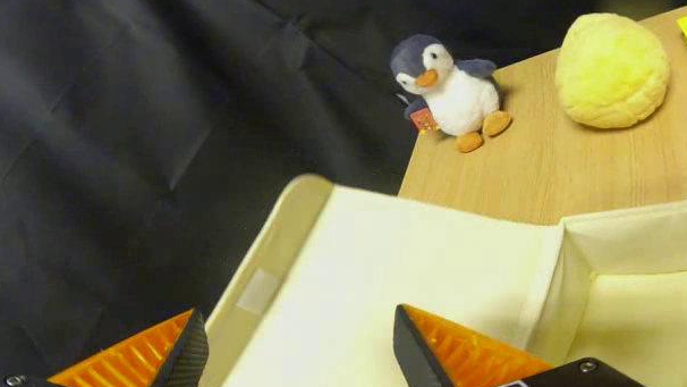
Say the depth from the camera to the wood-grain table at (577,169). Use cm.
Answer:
It's roughly 43.9 cm from the lens.
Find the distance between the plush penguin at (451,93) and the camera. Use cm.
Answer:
The camera is 56.0 cm from the plush penguin at (451,93).
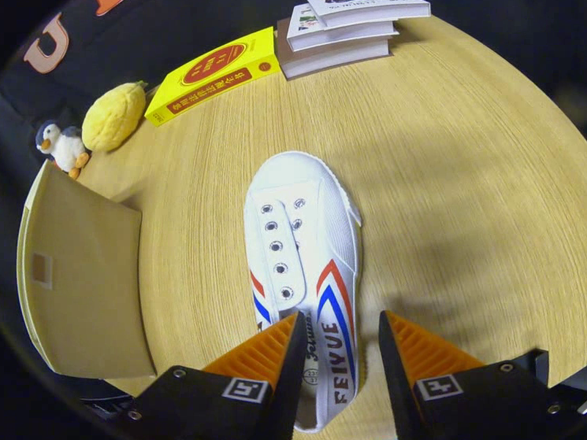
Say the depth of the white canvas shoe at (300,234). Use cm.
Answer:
It's roughly 17.5 cm from the lens.
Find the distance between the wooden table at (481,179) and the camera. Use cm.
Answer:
The camera is 16.5 cm from the wooden table at (481,179).
